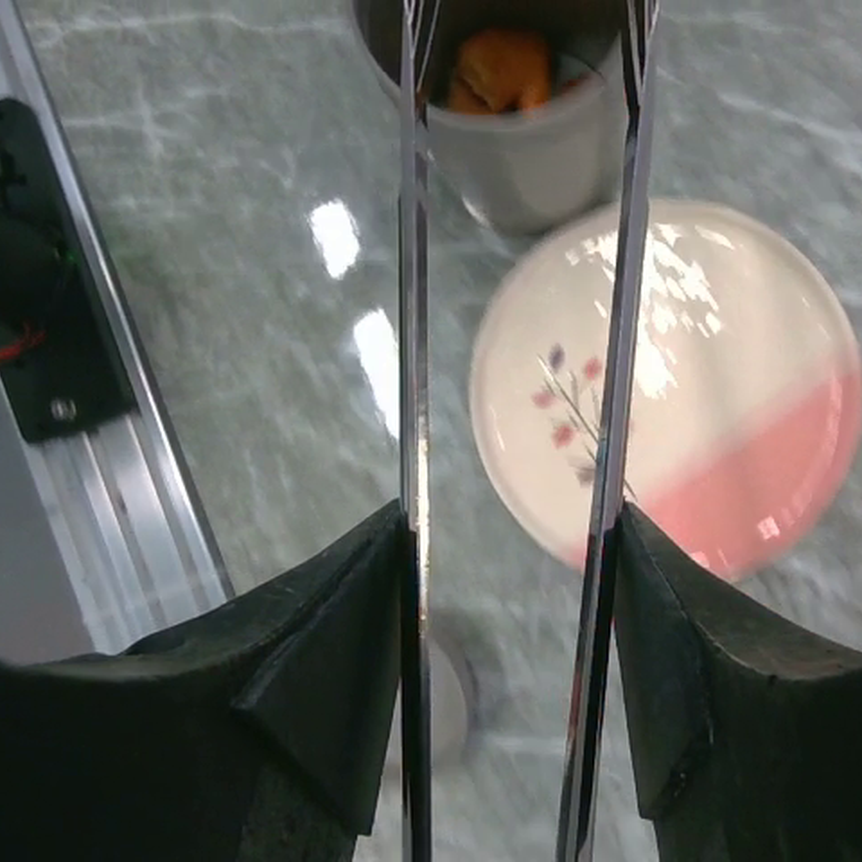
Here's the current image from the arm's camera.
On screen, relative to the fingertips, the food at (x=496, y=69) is higher.
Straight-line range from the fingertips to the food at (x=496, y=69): 0.251 m.
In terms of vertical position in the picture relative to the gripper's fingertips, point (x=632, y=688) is further down.
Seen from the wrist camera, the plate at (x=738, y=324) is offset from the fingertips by 0.114 m right.
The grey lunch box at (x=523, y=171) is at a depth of 0.292 m.
